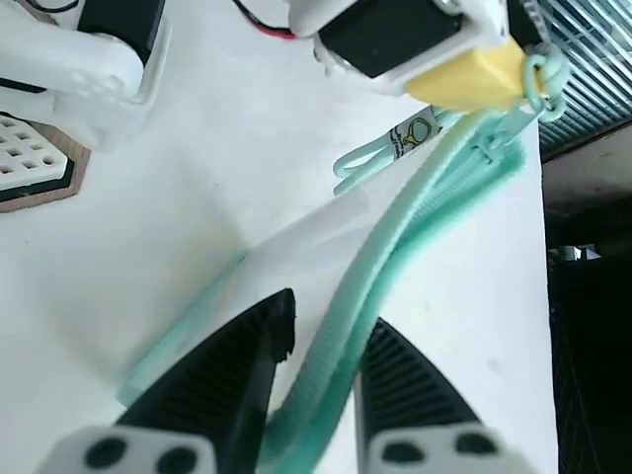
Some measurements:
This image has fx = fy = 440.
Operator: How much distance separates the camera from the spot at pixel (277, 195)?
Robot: 31.5 cm.
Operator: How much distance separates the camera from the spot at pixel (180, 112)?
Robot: 28.4 cm.
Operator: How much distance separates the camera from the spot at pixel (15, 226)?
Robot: 22.8 cm.
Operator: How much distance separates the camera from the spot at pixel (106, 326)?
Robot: 24.9 cm.
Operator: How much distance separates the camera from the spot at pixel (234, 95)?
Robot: 30.5 cm.
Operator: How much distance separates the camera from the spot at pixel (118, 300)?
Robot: 25.2 cm.
